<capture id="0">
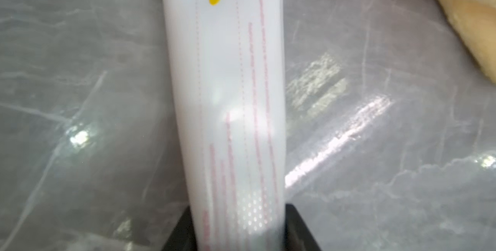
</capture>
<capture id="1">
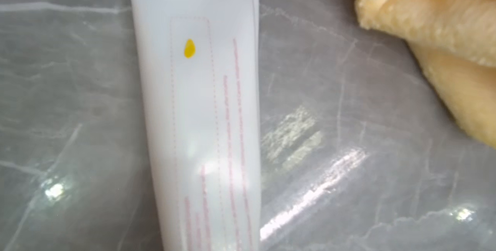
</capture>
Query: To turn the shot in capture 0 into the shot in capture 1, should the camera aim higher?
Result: yes
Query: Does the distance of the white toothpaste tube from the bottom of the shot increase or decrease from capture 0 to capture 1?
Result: decrease
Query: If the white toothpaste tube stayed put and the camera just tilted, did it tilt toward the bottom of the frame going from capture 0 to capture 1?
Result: no
